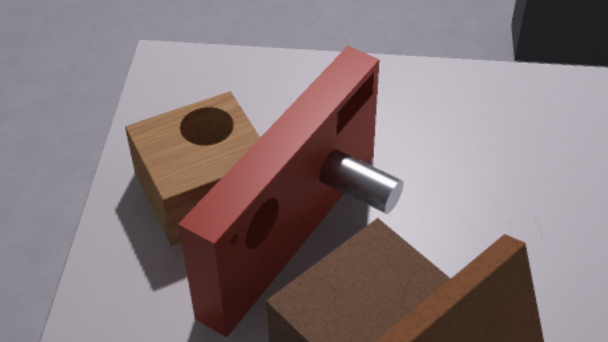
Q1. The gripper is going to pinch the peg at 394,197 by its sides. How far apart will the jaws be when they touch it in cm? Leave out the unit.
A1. 2.5

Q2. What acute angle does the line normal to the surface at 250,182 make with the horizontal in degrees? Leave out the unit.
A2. 90

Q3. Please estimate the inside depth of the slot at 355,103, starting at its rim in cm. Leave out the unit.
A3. 1.1

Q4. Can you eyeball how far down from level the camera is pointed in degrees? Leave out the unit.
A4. 49

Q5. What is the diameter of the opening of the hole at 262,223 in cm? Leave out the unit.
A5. 3.5

